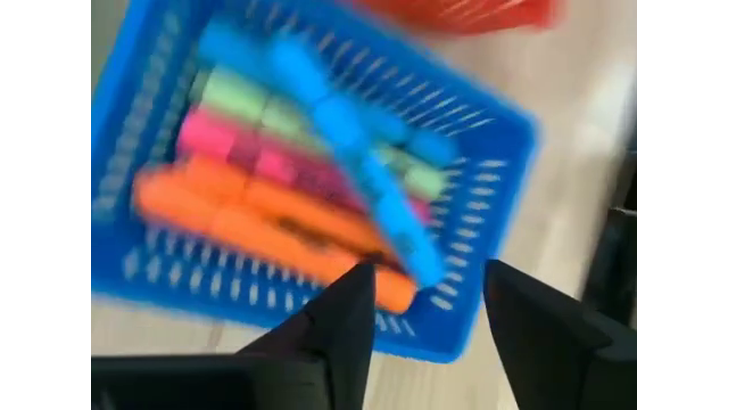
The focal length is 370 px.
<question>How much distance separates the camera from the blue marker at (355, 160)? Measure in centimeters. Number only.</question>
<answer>15.1</answer>
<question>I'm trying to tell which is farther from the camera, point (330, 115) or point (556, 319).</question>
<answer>point (330, 115)</answer>
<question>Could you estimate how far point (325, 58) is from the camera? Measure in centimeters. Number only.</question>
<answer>15.3</answer>
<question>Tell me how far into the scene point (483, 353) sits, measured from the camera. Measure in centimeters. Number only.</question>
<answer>22.7</answer>
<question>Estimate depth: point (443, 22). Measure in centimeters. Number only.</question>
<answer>18.3</answer>
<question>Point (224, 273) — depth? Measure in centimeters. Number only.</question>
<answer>14.6</answer>
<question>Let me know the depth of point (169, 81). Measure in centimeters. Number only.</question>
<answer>13.4</answer>
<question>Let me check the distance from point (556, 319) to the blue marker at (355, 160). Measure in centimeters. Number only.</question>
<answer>10.2</answer>
